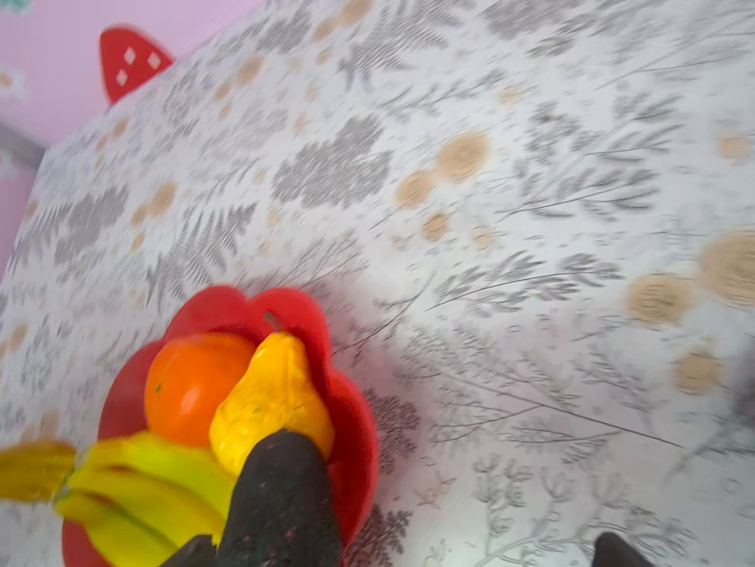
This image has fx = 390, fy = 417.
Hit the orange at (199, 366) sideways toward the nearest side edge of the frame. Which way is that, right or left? left
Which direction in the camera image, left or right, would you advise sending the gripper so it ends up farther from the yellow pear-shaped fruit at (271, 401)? right
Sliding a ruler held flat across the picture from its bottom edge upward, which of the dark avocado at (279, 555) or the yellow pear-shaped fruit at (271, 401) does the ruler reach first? the dark avocado
